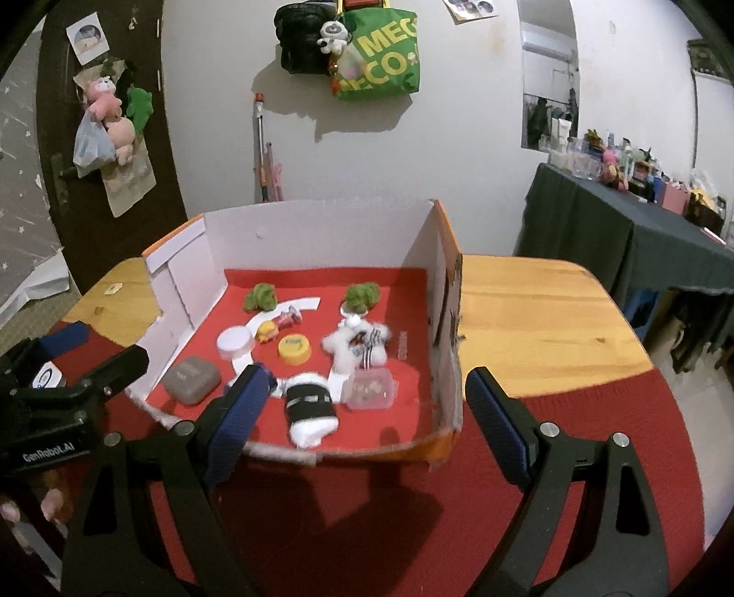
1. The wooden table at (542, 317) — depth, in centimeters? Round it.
Approx. 27 centimeters
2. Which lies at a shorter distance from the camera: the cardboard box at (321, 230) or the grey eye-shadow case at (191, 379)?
The grey eye-shadow case
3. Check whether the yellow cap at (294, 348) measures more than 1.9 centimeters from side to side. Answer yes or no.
Yes
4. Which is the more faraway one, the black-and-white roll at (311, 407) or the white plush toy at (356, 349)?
The white plush toy
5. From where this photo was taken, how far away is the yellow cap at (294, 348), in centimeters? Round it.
Approx. 24 centimeters
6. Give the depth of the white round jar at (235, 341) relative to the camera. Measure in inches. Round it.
Approx. 10 inches
